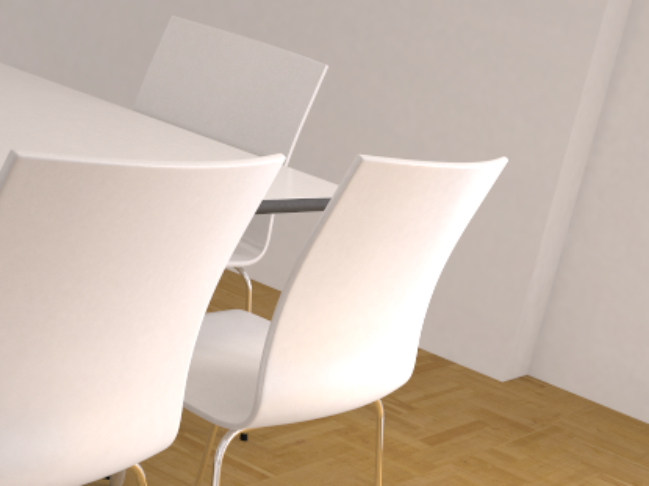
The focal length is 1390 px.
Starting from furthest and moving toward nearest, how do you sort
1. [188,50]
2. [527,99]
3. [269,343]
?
[527,99], [188,50], [269,343]

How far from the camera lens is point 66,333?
1.70 m

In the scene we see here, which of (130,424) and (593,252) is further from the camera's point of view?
(593,252)

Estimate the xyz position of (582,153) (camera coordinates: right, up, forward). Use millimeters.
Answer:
(813, 282, 4342)

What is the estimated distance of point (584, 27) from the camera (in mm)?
4182

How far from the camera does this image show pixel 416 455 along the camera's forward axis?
140 inches

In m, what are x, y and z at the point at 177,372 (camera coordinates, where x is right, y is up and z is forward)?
(-0.20, -0.18, 1.95)

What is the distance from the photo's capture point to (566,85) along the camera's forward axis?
4221mm

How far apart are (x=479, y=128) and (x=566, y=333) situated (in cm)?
72

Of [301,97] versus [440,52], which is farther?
[440,52]

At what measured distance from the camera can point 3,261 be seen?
1564 millimetres

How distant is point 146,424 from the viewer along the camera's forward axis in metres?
1.90

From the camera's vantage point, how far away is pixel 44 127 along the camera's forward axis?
2.79 metres

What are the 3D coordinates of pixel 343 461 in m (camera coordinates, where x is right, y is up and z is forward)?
(0.05, -0.54, 3.41)

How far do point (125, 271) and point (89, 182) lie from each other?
18cm

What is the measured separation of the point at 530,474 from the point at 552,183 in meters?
1.04

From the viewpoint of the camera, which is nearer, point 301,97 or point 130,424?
point 130,424

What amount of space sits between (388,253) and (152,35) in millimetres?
3078

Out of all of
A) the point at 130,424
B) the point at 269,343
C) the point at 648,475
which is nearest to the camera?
the point at 130,424

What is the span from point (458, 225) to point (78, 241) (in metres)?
0.94

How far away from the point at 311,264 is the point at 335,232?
0.06 meters

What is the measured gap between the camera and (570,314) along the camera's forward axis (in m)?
4.45

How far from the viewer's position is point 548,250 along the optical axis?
14.3 ft
